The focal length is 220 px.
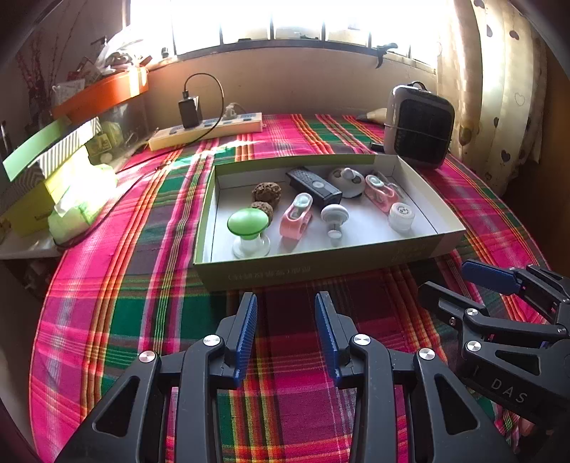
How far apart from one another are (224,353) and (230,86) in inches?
25.04

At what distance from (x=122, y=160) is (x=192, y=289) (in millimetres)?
449

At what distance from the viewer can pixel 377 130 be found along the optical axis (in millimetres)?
439

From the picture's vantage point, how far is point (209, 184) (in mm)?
206

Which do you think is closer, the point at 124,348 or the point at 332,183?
the point at 124,348

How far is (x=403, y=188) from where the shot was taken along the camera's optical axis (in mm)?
256

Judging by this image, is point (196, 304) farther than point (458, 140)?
No

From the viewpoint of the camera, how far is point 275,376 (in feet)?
0.403

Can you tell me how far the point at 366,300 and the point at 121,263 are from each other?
0.238m

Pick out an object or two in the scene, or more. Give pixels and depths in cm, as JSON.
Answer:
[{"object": "box", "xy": [320, 264], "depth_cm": 15.4}, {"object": "green knob", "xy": [249, 222], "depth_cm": 16.9}, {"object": "plaid cloth", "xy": [149, 220], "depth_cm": 22.9}, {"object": "pink clip", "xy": [298, 215], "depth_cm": 19.9}, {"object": "black remote", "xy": [314, 185], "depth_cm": 22.0}]

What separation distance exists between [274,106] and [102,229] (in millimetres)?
529

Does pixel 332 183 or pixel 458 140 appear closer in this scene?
pixel 332 183

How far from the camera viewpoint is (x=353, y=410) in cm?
10.4

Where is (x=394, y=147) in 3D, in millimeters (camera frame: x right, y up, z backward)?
(175, 152, -295)

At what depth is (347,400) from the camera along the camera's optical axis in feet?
0.358

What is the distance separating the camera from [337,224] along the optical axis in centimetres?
20.5

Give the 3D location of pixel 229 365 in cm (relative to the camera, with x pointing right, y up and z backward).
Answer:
(-2.1, -4.6, -7.2)

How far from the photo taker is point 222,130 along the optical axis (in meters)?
0.390
